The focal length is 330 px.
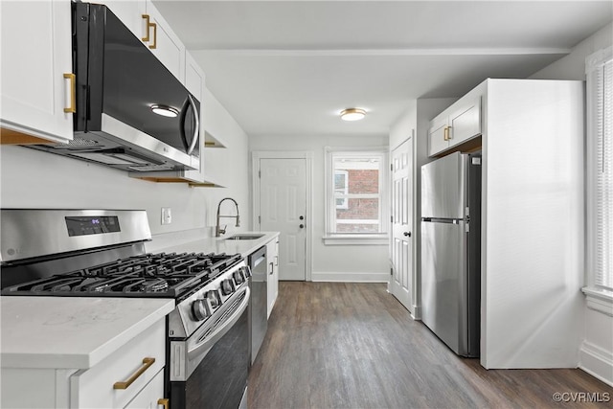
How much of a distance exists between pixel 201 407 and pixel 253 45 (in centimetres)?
227

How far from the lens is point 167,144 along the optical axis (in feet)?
4.94

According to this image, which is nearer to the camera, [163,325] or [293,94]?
[163,325]

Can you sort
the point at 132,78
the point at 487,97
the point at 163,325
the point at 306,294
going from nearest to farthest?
the point at 163,325 < the point at 132,78 < the point at 487,97 < the point at 306,294

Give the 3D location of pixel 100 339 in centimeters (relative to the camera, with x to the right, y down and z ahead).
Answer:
(-40, 26, 64)

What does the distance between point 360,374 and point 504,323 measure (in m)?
1.09

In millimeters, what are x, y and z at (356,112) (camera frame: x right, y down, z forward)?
(589, -1077, 3857)

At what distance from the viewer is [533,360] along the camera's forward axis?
2.33 m

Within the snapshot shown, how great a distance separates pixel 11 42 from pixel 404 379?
96.6 inches

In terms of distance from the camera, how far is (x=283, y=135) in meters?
5.23

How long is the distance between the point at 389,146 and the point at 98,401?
4.86m

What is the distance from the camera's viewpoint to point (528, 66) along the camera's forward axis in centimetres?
276

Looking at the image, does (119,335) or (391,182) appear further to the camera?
(391,182)

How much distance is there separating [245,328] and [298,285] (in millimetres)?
3232

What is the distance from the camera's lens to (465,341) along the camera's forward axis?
2508 millimetres

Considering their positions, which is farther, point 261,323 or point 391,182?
point 391,182

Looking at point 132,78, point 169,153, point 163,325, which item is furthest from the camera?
point 169,153

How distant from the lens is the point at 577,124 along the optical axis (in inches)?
92.0

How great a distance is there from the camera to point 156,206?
7.14 ft

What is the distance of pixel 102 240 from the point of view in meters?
1.54

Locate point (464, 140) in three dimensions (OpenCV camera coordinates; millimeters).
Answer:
(1274, -519, 2664)

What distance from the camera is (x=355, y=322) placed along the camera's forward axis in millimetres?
3254

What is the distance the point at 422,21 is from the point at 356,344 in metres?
2.42
